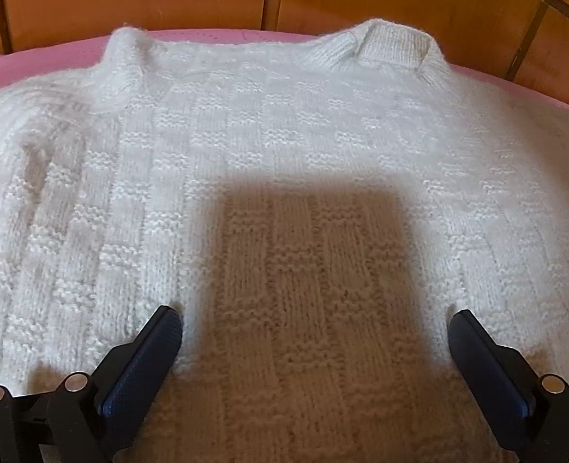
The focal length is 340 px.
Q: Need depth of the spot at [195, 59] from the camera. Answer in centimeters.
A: 23.3 centimeters.
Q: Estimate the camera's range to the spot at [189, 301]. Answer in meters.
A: 0.118 meters.
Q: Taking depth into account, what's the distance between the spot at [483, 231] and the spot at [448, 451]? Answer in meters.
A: 0.111 meters.
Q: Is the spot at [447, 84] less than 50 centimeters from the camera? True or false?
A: True.
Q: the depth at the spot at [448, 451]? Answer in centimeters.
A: 8.9 centimeters.
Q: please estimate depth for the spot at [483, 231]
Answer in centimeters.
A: 15.3 centimeters.
